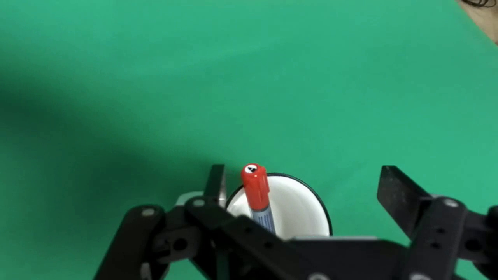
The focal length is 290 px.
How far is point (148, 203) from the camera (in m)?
0.285
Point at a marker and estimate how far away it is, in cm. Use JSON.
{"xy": [256, 191], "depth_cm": 21.7}
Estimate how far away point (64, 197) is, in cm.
26.8
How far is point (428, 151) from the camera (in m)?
0.400
